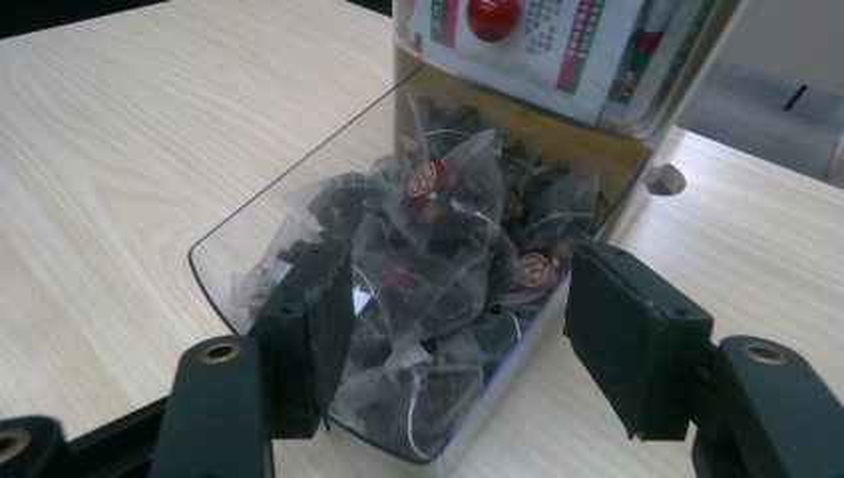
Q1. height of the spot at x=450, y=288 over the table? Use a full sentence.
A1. Relative to the table, the height of the spot at x=450, y=288 is 0.058 m.

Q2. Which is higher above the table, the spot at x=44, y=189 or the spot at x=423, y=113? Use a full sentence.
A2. The one that's higher is the spot at x=423, y=113.

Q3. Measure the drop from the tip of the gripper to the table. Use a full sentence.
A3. To bring its tips level with the table, the hand must descend 0.105 m.

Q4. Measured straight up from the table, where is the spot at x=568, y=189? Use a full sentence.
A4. The spot at x=568, y=189 is 0.065 m above the table.

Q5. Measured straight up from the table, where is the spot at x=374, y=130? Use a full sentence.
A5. Measured up from the table, the spot at x=374, y=130 is at 0.068 m.

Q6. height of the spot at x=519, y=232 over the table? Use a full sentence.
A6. The spot at x=519, y=232 is 0.052 m above the table.

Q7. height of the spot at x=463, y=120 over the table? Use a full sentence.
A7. The spot at x=463, y=120 is 0.077 m above the table.

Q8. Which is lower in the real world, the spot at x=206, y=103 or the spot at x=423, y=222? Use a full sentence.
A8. Of the spot at x=206, y=103 and the spot at x=423, y=222, the spot at x=206, y=103 is lower.

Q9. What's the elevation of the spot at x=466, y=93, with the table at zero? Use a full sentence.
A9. Relative to the table, the height of the spot at x=466, y=93 is 0.088 m.

